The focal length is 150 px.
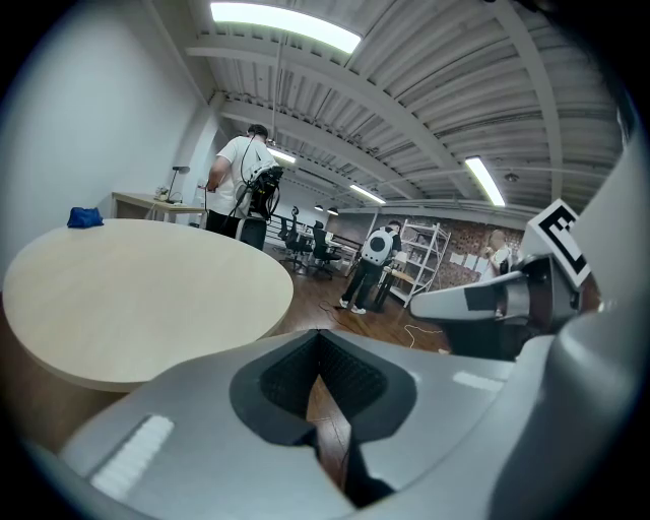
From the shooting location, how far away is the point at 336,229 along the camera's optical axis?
16.384 feet

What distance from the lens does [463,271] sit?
2512mm

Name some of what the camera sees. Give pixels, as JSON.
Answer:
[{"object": "round beige table", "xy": [133, 295]}, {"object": "blue cloth", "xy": [83, 216]}]

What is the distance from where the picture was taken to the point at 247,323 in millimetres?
266

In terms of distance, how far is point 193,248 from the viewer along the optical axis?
489 millimetres

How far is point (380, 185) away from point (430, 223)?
5.312 ft

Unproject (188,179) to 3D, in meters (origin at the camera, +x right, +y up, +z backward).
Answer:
(-2.335, 1.385, -1.981)

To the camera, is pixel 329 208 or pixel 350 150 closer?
pixel 350 150

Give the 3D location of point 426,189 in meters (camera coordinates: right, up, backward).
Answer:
(2.656, 1.767, -3.278)

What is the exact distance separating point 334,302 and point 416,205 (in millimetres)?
3481

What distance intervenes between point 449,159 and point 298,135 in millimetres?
2632

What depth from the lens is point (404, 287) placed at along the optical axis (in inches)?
136.37

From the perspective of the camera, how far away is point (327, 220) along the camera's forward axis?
5.120 m

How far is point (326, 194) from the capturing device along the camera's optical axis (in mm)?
4726

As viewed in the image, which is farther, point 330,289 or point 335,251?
point 335,251

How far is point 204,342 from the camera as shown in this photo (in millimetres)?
183

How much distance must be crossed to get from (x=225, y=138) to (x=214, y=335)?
15.067ft

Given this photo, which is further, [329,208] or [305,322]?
[329,208]
